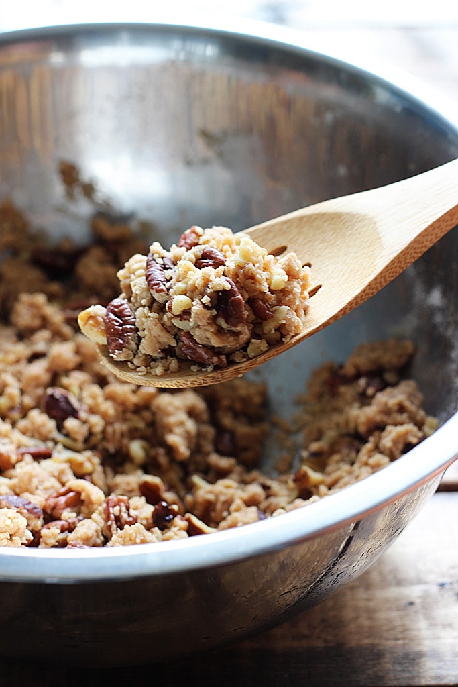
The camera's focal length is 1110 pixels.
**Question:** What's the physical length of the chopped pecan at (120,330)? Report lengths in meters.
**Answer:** Looks like 0.02 meters.

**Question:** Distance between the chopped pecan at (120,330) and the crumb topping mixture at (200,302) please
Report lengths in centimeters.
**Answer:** Close to 3 centimeters.

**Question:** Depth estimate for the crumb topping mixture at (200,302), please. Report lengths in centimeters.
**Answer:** Somewhere near 31 centimeters.

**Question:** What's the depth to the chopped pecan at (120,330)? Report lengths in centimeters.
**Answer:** The chopped pecan at (120,330) sits about 32 centimeters away.

